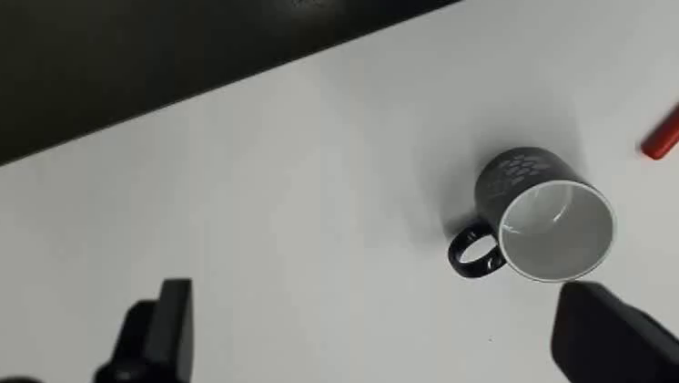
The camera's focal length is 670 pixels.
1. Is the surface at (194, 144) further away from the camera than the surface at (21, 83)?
Nope.
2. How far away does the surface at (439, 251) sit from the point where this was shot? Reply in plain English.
About 64.6 centimeters.
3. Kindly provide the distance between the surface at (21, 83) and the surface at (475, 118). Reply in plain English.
roughly 117.9 centimeters
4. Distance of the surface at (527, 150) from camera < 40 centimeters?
Nope.
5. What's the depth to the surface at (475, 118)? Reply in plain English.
It's about 61.1 centimeters away.
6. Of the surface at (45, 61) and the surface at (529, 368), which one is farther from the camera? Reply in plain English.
The more distant is the surface at (45, 61).
